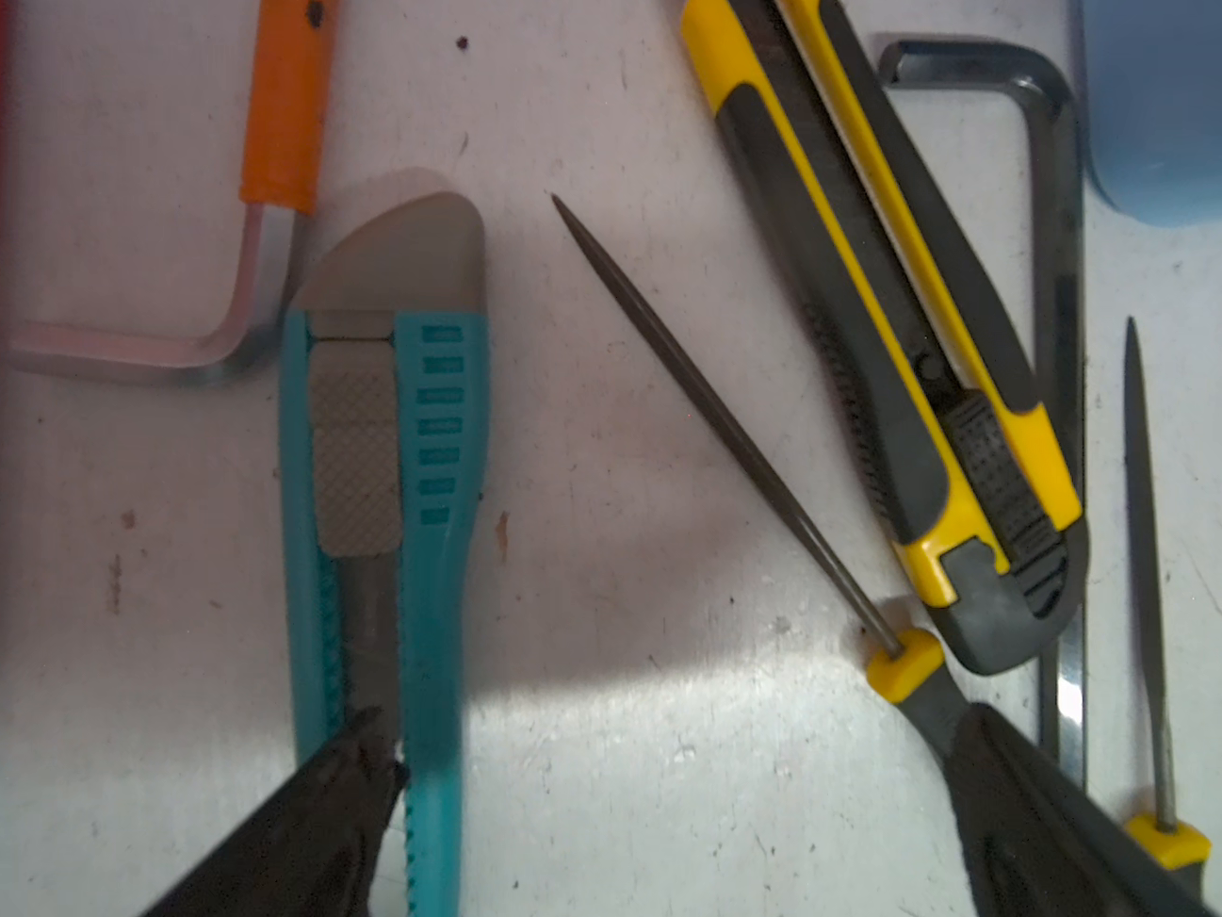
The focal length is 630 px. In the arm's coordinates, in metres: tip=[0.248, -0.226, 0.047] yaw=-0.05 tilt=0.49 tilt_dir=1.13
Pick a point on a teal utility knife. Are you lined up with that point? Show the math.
Teal utility knife: at (387, 338)
Where the gripper would land: (622, 647)
Error right in the image ≈ -0.043 m
Error up in the image ≈ 0.059 m
Image right, in the arm's axes = (cos(yaw), sin(yaw)) = (cos(-0.05), sin(-0.05)) = (0.999, -0.050)
Image up, in the arm's axes = (-sin(yaw), cos(yaw)) = (0.050, 0.999)
Move = error right × image right + error up × image up = -0.043 × (0.999, -0.050) + 0.059 × (0.050, 0.999) = (-0.040, 0.061) m
Target = tip + move = (0.248, -0.226) + (-0.040, 0.061) = (0.208, -0.165) m
Length of the move = √((-0.040)² + 0.061²) = 0.073 m
Lined up (within 0.02 m)? 0.073 ≥ 0.02, so no
